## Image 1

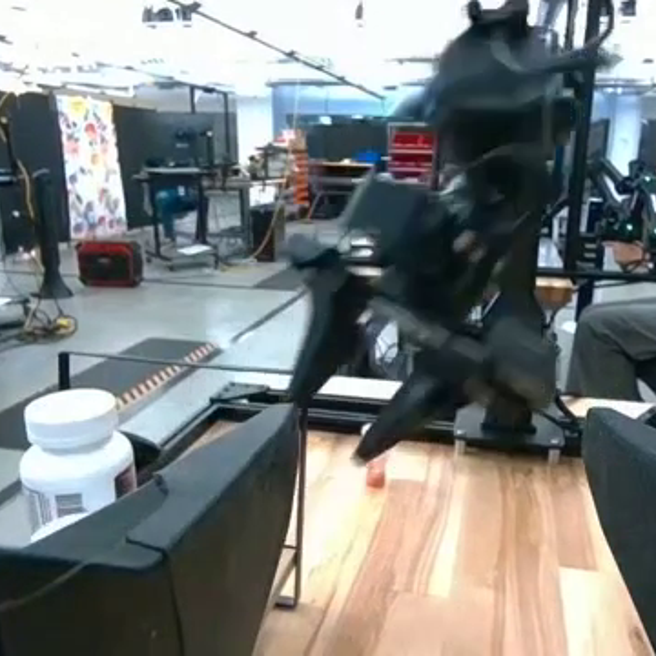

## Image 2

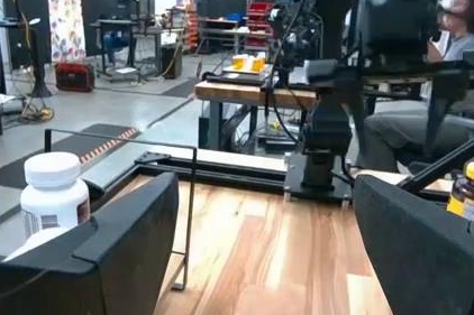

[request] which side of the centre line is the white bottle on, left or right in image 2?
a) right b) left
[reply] b
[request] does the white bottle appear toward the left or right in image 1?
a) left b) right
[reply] a
